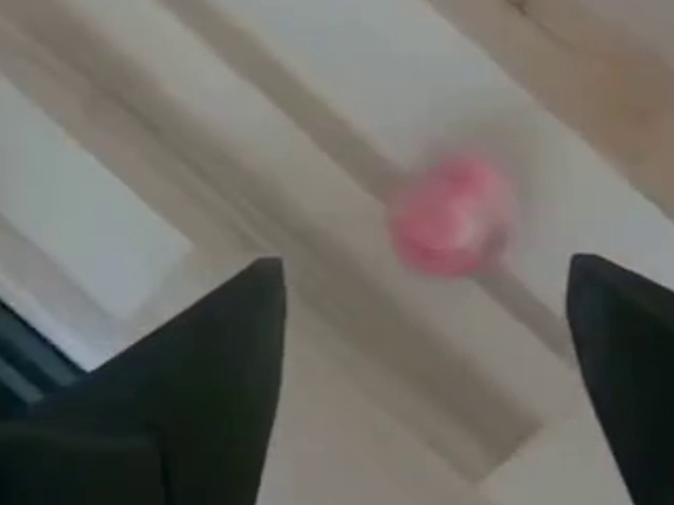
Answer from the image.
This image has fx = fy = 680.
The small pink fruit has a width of 0.032 metres.
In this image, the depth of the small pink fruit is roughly 0.164 metres.
